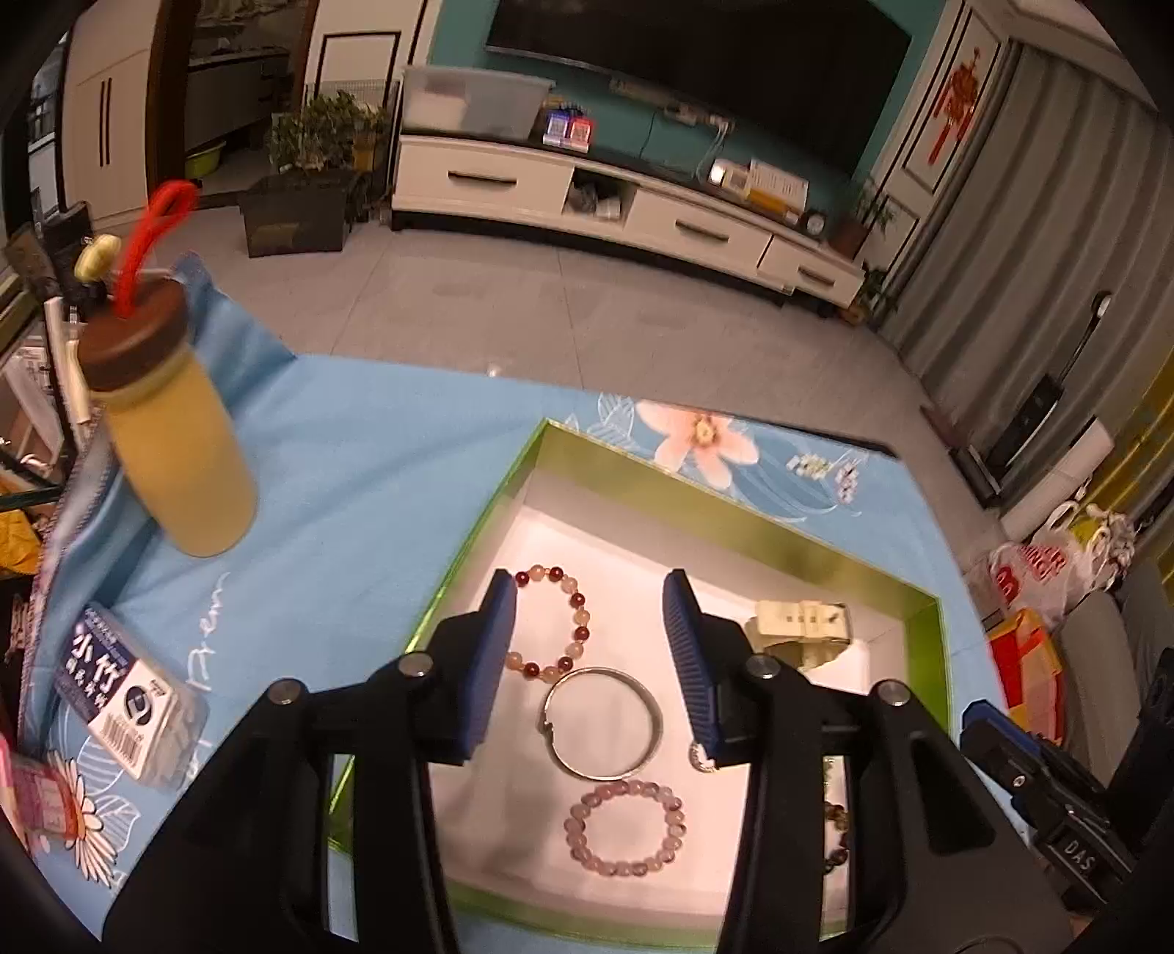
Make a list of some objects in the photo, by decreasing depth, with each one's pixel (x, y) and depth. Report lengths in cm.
- potted plant: [871, 296], 201.4 cm
- potted plant: [868, 209], 164.7 cm
- white TV cabinet: [466, 177], 124.0 cm
- potted plant: [321, 155], 110.7 cm
- clear plastic bin: [470, 100], 104.8 cm
- green white box: [614, 520], 24.8 cm
- red bead bracelet: [514, 661], 20.2 cm
- pink bead bracelet: [574, 825], 15.6 cm

